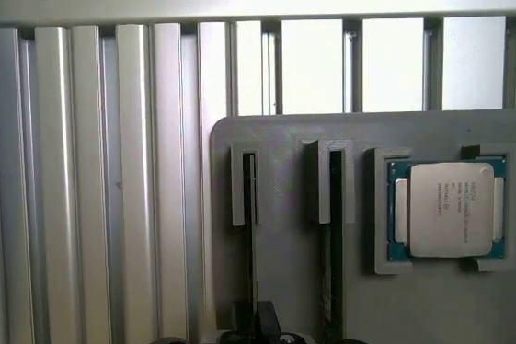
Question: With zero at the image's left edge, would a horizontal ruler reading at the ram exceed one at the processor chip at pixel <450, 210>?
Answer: No

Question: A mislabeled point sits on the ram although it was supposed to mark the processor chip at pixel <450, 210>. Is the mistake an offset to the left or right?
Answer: Left

